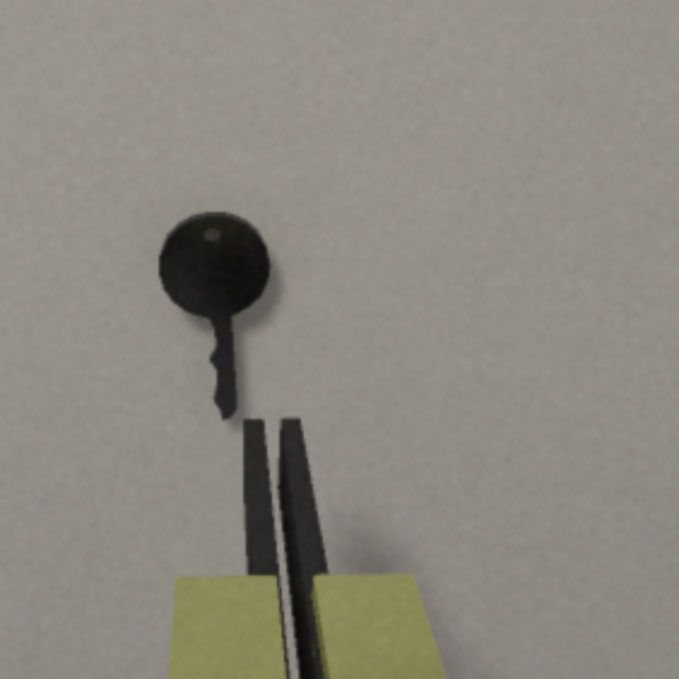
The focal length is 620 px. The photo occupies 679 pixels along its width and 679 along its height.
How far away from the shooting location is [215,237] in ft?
0.44

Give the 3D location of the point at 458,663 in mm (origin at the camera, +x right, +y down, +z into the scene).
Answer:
(36, 107, 230)

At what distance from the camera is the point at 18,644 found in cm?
18.9

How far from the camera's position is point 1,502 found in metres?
0.16

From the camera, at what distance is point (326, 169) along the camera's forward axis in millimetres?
130

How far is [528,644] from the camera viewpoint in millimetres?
230

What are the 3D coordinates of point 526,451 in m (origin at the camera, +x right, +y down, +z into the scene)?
(0.047, 0.029, 0.184)

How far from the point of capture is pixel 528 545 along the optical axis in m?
0.20

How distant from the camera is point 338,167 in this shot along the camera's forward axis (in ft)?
0.43

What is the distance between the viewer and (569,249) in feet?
0.50

